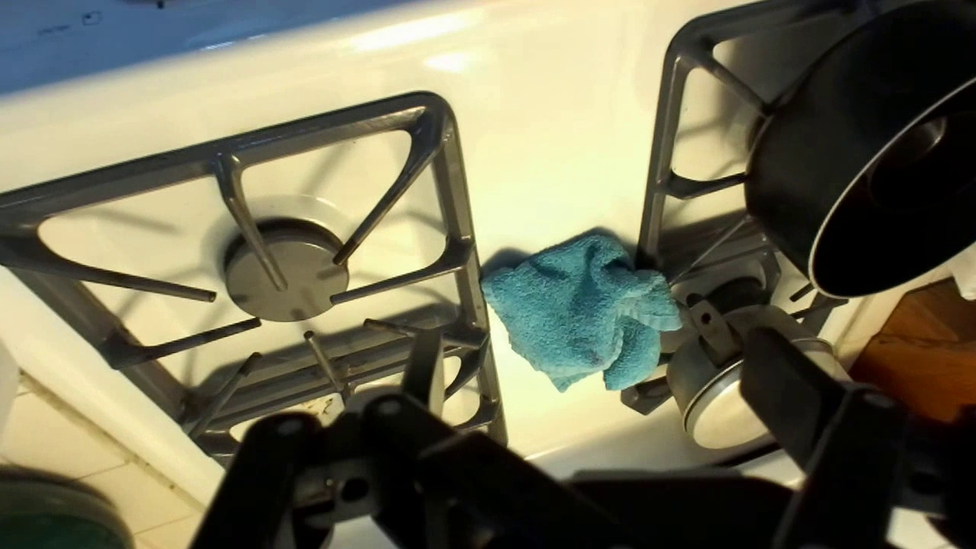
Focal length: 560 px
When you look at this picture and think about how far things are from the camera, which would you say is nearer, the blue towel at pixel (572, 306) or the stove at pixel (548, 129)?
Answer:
The stove
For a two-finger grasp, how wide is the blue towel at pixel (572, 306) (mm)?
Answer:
About 142 mm
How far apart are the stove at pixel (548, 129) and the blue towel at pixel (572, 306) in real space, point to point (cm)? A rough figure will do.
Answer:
About 16 cm
